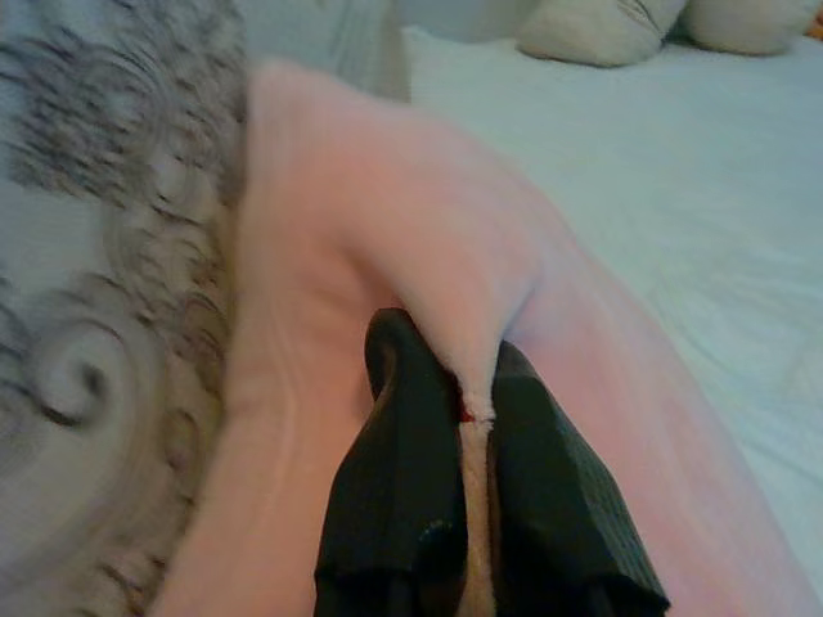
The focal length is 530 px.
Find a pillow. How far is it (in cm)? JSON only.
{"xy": [605, 32], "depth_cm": 87.0}
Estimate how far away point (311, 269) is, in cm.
13.7
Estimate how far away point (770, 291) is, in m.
0.453
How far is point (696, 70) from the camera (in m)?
0.878
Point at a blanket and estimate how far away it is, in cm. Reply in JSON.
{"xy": [502, 275], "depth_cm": 9.9}
